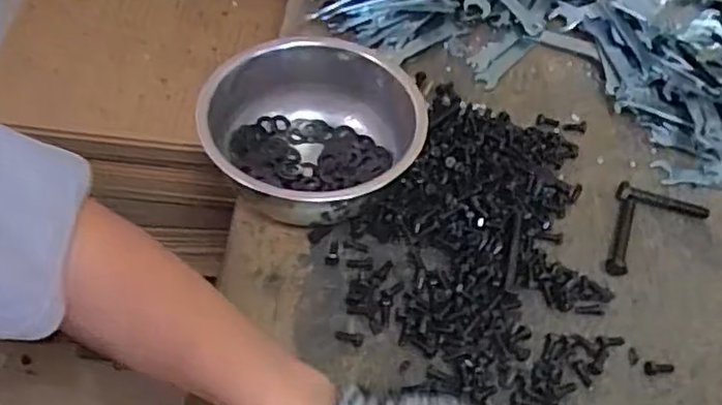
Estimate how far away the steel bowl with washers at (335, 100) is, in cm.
53.8
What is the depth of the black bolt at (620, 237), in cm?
54.5
